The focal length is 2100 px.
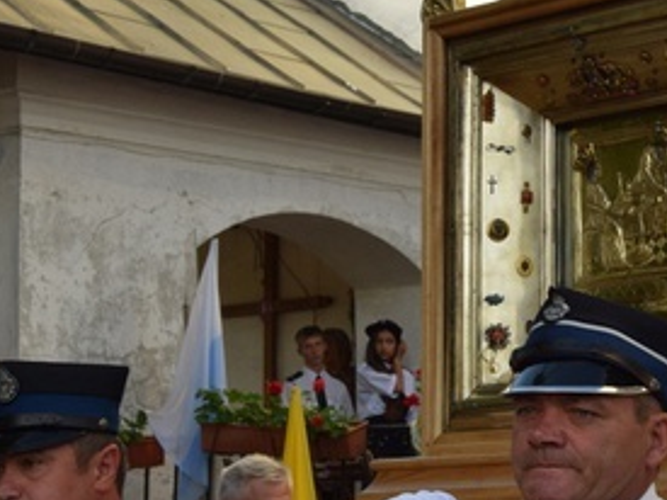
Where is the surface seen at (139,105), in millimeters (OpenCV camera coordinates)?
(-1231, -917, 13726)

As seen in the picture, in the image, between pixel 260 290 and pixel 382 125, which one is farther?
pixel 260 290

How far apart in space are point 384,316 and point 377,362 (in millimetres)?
1061

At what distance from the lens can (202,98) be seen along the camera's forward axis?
14.1 m

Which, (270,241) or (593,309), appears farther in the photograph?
(270,241)

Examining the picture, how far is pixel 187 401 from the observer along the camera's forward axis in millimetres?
12748

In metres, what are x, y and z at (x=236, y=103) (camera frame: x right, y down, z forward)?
(-0.64, -0.98, 14.30)

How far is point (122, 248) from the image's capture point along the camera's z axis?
13.6 metres

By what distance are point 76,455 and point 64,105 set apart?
9.56 m

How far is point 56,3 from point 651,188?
980cm

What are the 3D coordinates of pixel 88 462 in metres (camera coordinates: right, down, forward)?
(-0.45, 0.39, 3.94)

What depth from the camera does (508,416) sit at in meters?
4.12

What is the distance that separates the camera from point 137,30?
45.2 feet

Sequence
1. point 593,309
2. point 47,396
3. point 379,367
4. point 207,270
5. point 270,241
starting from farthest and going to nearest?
1. point 270,241
2. point 379,367
3. point 207,270
4. point 47,396
5. point 593,309

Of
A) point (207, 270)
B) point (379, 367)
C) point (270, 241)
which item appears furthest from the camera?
point (270, 241)

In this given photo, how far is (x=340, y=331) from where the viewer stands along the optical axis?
624 inches

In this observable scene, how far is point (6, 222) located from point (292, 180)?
7.65 feet

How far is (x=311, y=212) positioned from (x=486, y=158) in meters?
10.4

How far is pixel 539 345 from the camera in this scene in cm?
323

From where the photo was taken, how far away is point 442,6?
14.8ft

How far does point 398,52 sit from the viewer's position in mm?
16272

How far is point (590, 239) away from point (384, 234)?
10.9 m

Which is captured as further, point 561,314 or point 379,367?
point 379,367
